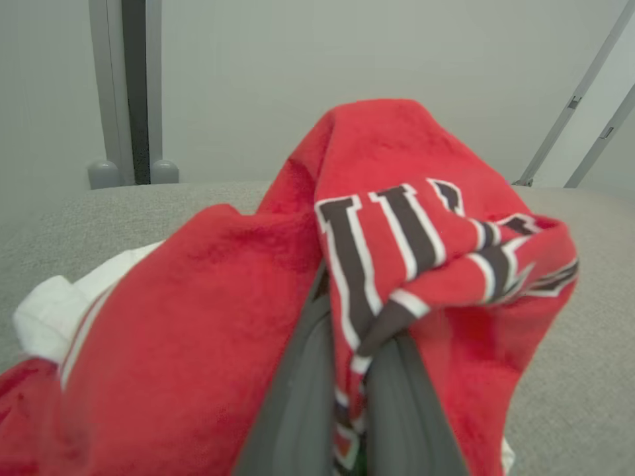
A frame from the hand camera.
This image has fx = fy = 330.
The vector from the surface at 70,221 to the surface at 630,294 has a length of 48.9 cm.
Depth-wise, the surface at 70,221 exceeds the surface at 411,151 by 13.3 cm.
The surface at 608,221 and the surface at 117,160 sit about 73.6 cm from each other.
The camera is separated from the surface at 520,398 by 16.9 cm.
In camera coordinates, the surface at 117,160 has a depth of 51.5 cm.
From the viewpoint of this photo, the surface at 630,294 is 27.9 cm away.
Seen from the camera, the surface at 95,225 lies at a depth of 24.9 cm.
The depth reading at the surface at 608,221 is 42.3 cm.
